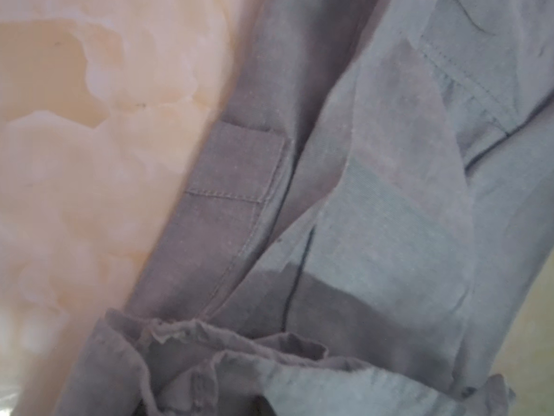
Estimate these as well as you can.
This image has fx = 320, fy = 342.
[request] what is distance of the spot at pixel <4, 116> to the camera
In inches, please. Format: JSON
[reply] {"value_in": 3.3}
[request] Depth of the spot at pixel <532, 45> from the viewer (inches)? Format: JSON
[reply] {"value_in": 9.0}
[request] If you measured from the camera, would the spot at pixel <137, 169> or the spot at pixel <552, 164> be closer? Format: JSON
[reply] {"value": "spot at pixel <137, 169>"}
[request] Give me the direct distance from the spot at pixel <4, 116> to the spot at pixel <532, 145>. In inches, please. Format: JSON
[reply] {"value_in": 11.2}
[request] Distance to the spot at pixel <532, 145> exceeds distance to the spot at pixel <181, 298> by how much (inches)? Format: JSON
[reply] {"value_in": 4.8}
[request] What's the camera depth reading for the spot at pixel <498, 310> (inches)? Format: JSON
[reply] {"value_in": 10.4}
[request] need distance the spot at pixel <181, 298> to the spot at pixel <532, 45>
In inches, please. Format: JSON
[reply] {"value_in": 9.5}
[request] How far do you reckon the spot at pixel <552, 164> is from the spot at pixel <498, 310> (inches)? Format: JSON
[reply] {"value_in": 3.9}
